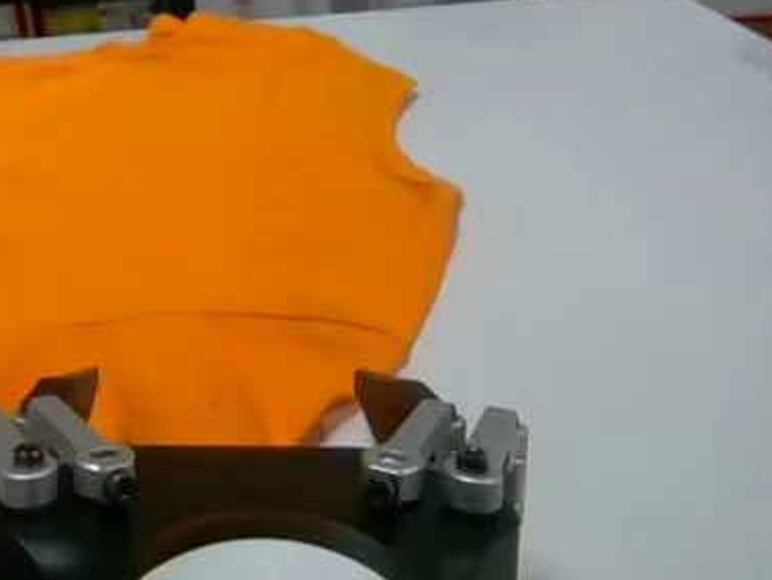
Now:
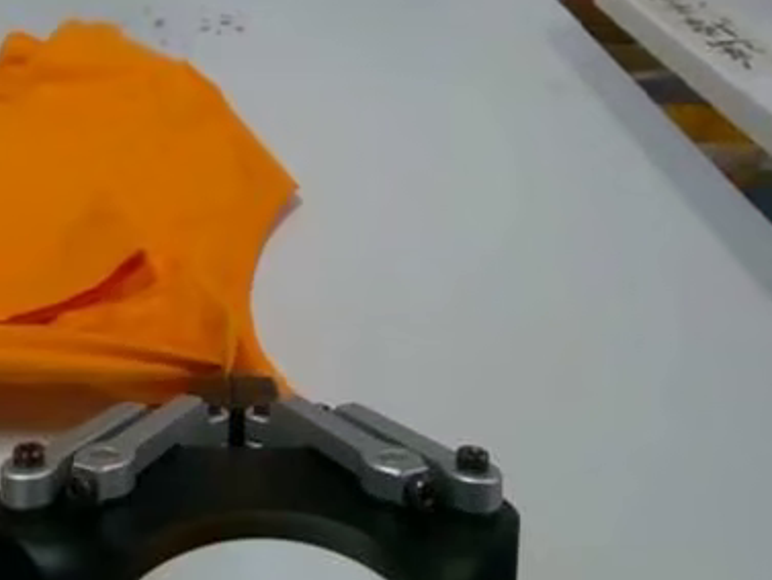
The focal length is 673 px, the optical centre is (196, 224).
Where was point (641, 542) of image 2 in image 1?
out of view
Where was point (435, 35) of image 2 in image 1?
[600, 66]
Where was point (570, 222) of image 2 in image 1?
out of view
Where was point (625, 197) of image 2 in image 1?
out of view
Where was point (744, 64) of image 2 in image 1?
out of view
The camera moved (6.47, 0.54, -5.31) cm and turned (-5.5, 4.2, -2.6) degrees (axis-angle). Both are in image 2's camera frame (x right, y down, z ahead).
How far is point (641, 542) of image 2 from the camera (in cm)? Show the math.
Same point in image 1: out of view, so can't triangulate
Depth: about 21.1 cm
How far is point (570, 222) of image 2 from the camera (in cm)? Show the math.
Same point in image 1: out of view, so can't triangulate
Depth: about 33.5 cm
